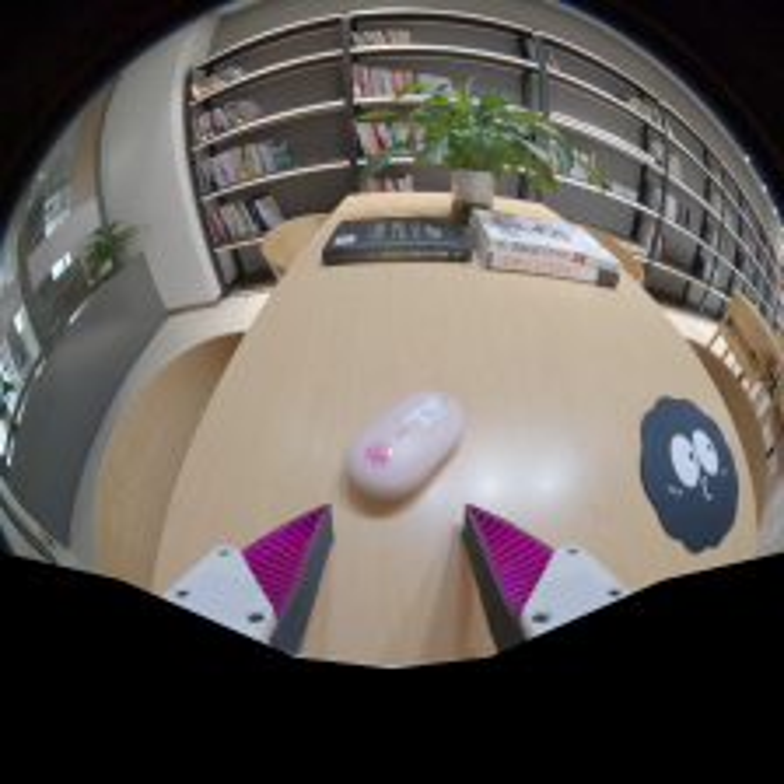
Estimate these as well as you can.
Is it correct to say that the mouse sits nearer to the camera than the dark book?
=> yes
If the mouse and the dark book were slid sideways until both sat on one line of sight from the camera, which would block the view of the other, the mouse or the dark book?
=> the mouse
